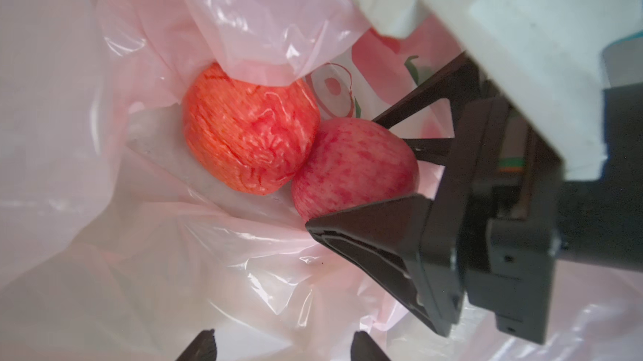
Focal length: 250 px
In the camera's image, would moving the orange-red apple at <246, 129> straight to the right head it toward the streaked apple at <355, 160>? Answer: yes
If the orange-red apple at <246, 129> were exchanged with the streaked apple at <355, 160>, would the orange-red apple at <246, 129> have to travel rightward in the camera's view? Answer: yes
